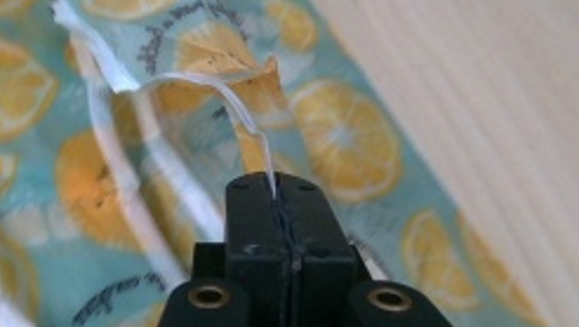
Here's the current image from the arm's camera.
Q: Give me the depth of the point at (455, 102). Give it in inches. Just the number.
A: 9.4
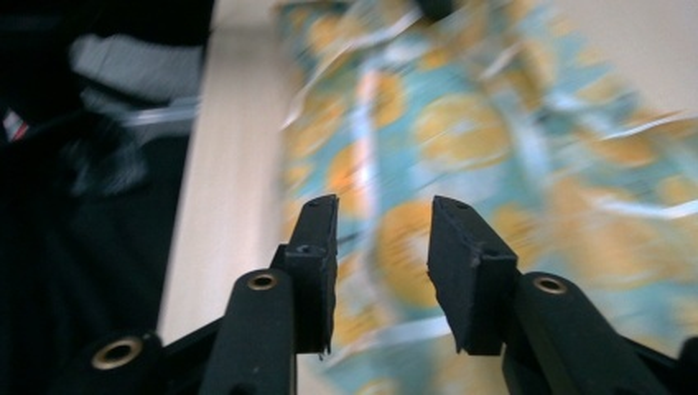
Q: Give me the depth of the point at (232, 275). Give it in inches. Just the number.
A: 8.5
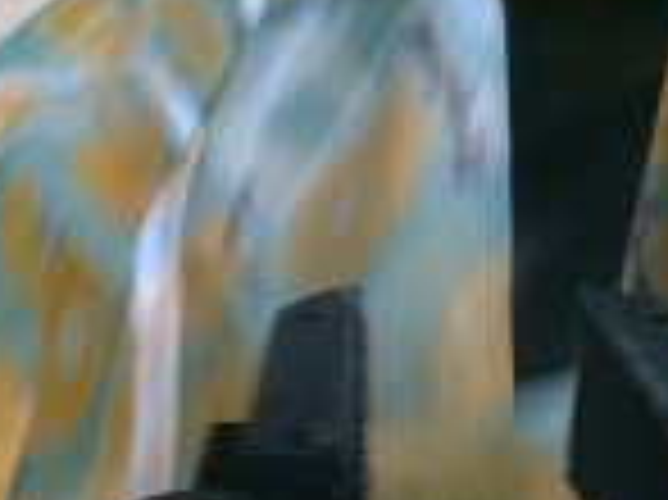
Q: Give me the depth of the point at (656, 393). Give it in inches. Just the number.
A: 3.2
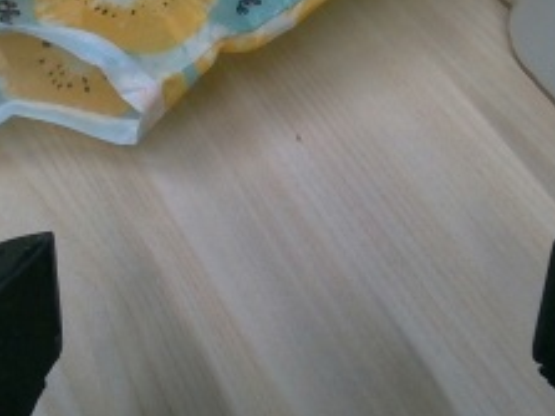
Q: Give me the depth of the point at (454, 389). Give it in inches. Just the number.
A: 4.8
